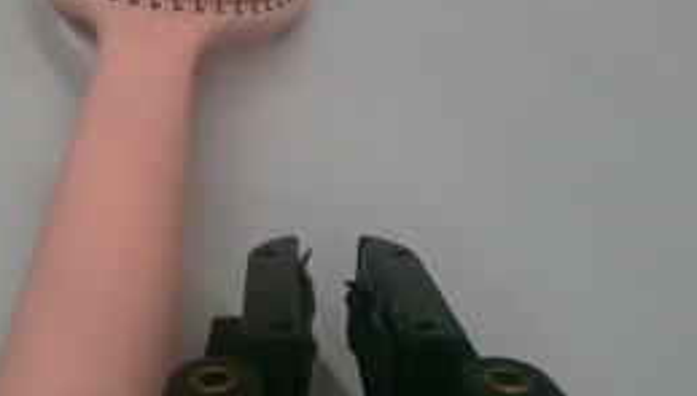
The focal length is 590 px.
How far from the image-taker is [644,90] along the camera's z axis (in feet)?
0.597

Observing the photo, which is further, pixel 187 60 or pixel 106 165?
pixel 187 60

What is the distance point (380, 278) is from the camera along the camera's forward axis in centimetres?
8.5

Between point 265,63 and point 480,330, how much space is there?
0.280 ft

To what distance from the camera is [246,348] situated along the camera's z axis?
69 mm

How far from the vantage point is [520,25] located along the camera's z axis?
18.6cm

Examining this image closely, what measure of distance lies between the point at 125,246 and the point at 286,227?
0.051 metres

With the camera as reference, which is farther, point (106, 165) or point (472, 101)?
point (472, 101)

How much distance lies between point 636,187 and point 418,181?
2.31 inches

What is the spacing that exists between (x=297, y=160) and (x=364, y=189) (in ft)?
0.057

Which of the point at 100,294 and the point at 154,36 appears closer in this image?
the point at 100,294

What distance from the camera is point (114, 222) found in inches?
3.33

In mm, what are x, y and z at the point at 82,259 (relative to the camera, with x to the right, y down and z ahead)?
(-40, 9, 83)

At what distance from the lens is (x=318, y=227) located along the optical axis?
0.433 ft

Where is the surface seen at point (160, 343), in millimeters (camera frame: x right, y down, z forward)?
(-27, 21, 79)

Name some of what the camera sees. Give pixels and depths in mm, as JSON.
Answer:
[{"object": "pink hairbrush", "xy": [114, 249], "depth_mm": 83}]

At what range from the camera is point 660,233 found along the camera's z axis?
15.4 centimetres

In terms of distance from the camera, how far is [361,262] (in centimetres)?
9.5
